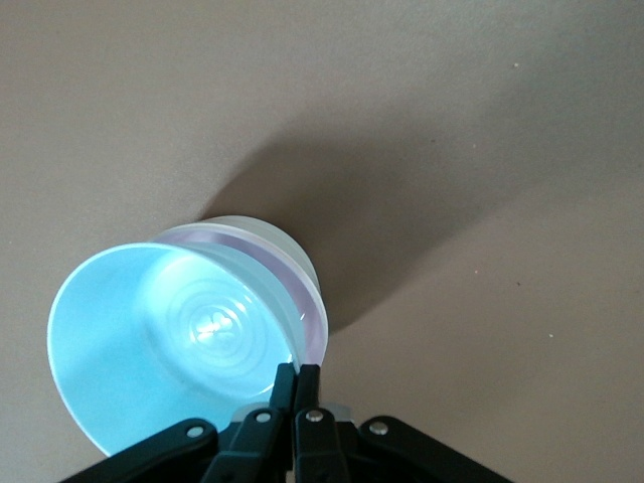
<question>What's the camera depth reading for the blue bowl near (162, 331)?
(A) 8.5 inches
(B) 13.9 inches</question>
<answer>A</answer>
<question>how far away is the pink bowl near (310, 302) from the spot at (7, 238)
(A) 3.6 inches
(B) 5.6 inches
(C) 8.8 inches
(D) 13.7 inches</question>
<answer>C</answer>
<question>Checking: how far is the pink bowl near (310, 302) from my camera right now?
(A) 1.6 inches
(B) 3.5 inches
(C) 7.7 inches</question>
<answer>C</answer>
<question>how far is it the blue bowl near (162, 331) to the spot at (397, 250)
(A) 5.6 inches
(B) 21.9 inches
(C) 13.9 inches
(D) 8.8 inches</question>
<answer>A</answer>
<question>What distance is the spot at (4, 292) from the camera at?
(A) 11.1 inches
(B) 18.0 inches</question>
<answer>A</answer>
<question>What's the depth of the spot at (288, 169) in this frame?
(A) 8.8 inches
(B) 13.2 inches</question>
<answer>A</answer>
